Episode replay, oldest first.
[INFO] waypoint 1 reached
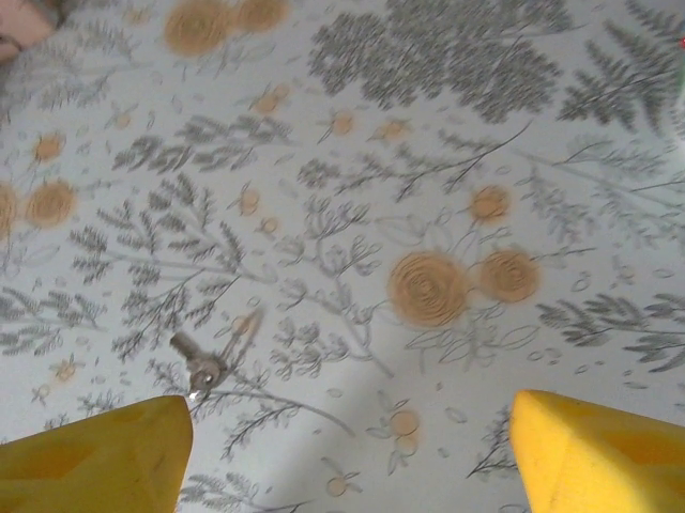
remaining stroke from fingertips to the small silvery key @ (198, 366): 3.9 inches.
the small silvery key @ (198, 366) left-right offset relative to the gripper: Left by 3.0 inches.
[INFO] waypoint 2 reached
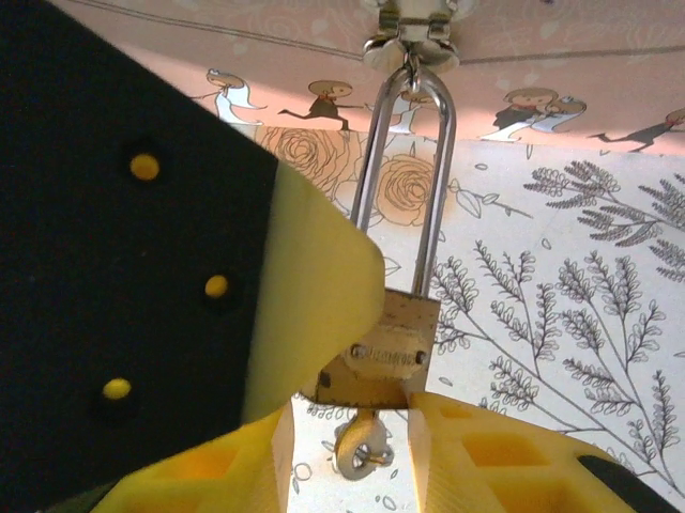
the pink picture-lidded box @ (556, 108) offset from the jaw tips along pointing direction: 2.5 inches.
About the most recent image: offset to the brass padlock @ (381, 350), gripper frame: Right by 0.2 inches, up by 0.7 inches, forward by 0.0 inches.
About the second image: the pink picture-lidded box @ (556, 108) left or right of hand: Right.
